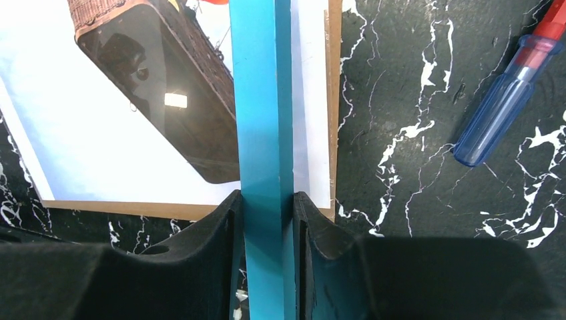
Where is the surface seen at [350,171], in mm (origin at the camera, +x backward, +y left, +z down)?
(-226, -52, 7)

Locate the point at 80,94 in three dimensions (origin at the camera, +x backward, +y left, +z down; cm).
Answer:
(-24.2, 17.2, -5.8)

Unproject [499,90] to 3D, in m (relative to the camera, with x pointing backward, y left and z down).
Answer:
(-0.173, -0.130, -0.044)

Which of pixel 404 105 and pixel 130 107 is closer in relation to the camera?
pixel 404 105

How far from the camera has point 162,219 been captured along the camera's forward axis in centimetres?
28.4

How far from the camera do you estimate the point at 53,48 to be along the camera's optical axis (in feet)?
0.76

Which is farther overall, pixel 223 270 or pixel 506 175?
pixel 506 175

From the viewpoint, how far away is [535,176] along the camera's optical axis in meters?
0.20

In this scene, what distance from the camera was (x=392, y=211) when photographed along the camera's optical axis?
231 millimetres

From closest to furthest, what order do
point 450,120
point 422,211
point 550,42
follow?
point 550,42
point 450,120
point 422,211

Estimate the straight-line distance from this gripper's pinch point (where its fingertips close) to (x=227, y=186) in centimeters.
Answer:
10.6

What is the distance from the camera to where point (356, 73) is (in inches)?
7.77

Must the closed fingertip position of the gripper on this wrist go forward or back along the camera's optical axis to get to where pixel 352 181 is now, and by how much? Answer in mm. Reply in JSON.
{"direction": "forward", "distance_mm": 79}

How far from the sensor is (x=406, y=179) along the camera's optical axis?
0.718 ft

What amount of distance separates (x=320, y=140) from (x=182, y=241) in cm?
14.9

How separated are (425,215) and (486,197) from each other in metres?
0.04

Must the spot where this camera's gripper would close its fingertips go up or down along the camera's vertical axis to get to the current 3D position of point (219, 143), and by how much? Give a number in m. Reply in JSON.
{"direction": "up", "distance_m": 0.034}

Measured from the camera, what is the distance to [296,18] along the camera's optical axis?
18.7 centimetres

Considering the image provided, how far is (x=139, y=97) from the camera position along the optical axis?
232 mm

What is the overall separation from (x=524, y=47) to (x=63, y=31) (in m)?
0.32

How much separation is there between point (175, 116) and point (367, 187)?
0.537ft

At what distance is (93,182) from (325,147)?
0.23 metres

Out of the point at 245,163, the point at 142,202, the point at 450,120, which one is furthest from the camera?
the point at 142,202

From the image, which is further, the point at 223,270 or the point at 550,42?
the point at 550,42

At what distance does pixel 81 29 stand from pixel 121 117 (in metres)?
0.07

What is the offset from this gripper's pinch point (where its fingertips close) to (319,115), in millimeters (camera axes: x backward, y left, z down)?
(-58, -34, -52)

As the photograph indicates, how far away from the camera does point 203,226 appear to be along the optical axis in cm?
9.6
